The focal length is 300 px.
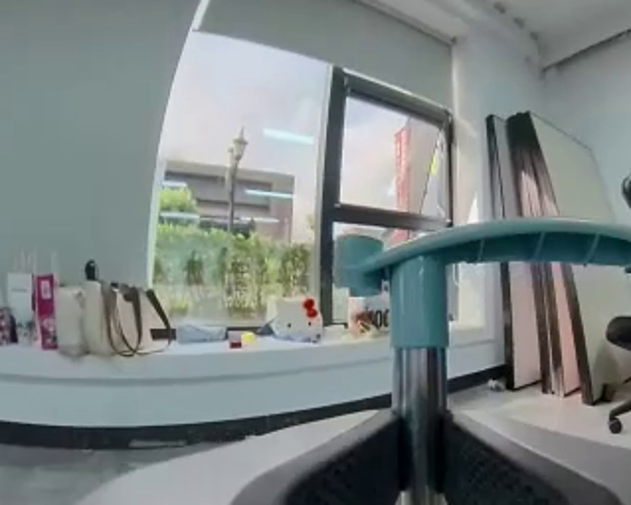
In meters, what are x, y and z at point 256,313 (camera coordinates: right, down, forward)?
(-0.337, 0.337, 1.716)

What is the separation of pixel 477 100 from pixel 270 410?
7.549 ft

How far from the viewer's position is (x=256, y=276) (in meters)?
1.73

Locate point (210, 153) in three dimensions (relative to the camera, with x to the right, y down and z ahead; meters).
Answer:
(-0.584, -0.530, 1.664)

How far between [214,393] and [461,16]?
285.8cm

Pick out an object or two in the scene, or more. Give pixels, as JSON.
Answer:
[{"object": "teal handle", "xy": [499, 248]}]

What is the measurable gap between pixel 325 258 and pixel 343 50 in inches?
52.63

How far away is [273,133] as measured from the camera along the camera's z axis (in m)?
1.75

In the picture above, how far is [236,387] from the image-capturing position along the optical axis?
1.31m

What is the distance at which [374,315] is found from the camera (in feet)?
5.12

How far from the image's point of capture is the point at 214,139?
166.7cm

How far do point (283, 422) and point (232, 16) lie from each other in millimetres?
2222

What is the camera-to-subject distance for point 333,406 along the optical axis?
1404 millimetres

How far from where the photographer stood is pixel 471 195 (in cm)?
179.5

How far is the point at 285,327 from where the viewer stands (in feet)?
5.11
